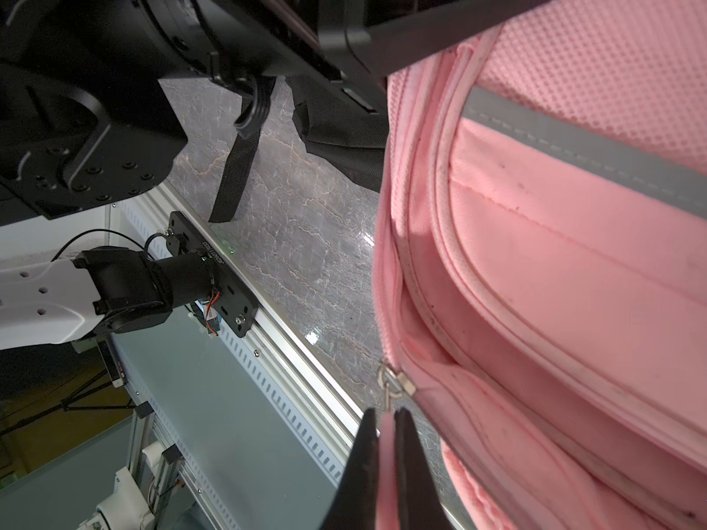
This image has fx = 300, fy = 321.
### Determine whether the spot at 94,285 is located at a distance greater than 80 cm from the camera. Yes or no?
No.

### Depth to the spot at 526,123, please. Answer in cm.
About 8.1 cm.

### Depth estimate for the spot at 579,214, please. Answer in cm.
Looks like 8.1 cm.

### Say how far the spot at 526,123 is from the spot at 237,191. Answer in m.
That's roughly 0.360 m.

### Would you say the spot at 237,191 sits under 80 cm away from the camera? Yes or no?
Yes.

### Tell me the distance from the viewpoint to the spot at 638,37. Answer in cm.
About 6.5 cm from the camera.

